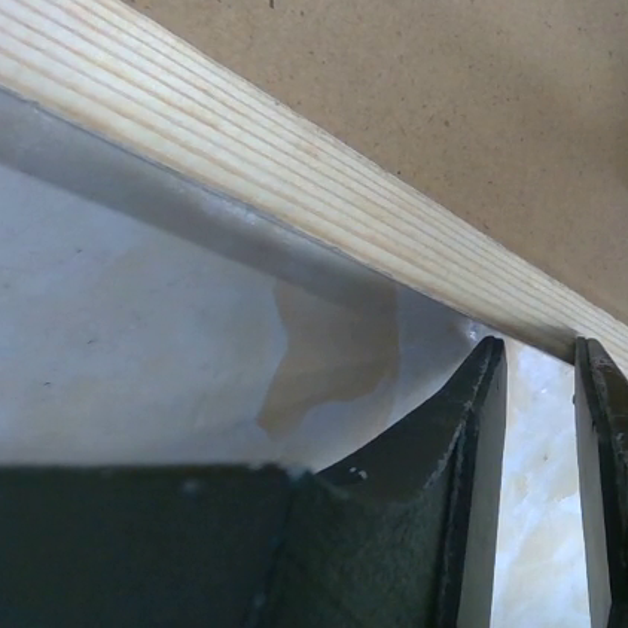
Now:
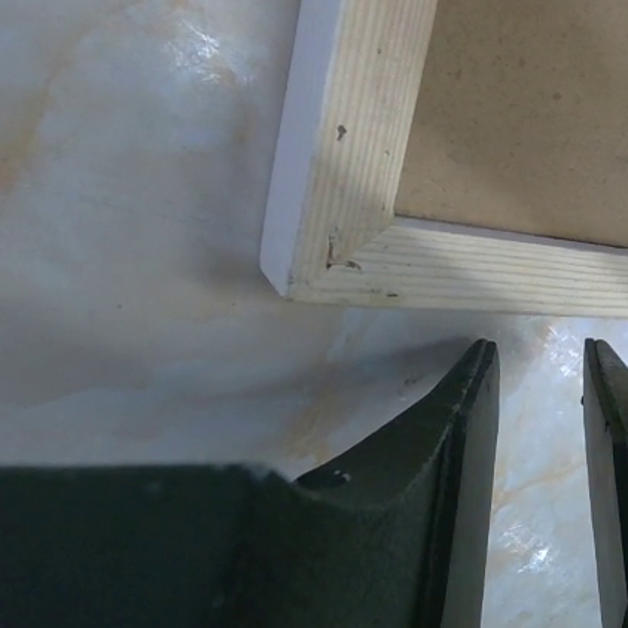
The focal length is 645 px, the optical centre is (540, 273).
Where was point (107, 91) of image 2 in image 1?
out of view
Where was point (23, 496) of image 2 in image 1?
on the gripper
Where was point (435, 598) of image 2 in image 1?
on the gripper
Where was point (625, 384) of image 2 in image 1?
on the gripper
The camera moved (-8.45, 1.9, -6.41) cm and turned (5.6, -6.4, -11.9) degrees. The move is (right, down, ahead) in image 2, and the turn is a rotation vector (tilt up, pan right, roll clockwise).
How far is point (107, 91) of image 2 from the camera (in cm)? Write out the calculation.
Match in image 1: out of view, so can't triangulate
Depth by eye ~ 9.7 cm
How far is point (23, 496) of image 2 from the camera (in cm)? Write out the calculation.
Match in image 1: it moves with the camera, so can't triangulate
Depth by eye ~ 3.3 cm
